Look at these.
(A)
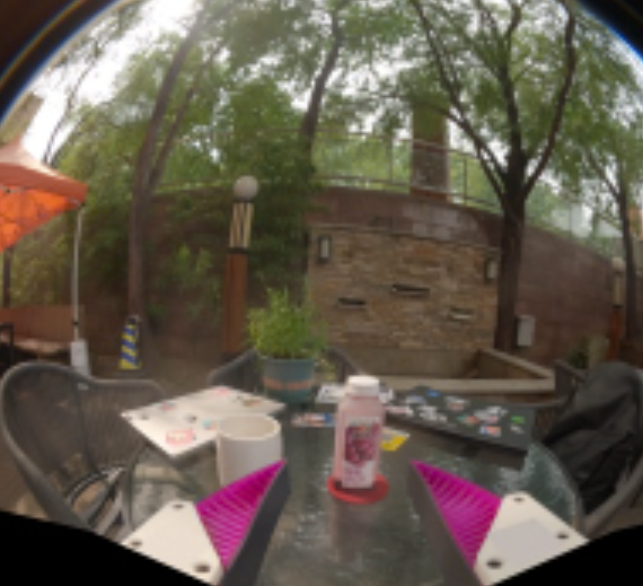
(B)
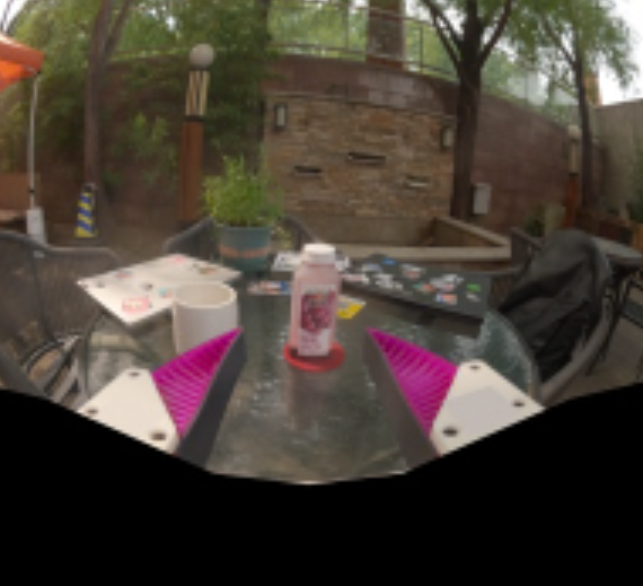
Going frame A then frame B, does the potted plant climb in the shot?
Yes.
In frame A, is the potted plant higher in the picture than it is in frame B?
No.
